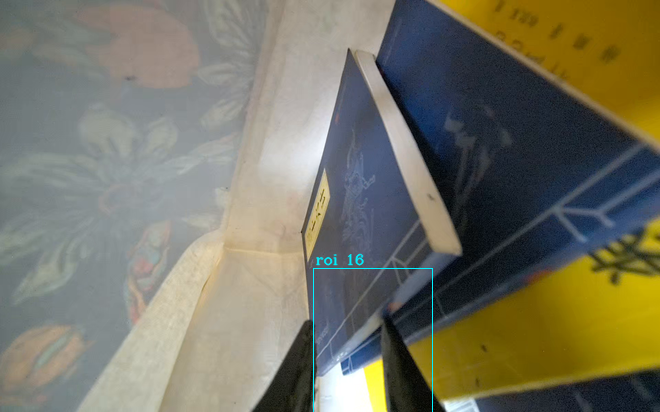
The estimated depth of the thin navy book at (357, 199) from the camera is 10.8 cm.
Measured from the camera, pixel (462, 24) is 8.0 cm away.
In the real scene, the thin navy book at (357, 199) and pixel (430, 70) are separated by 5.7 cm, point to point.
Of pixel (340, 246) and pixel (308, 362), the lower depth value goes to pixel (308, 362).
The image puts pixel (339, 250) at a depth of 12.5 cm.
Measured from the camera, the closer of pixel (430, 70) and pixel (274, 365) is pixel (430, 70).
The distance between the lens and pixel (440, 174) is 8.4 cm.
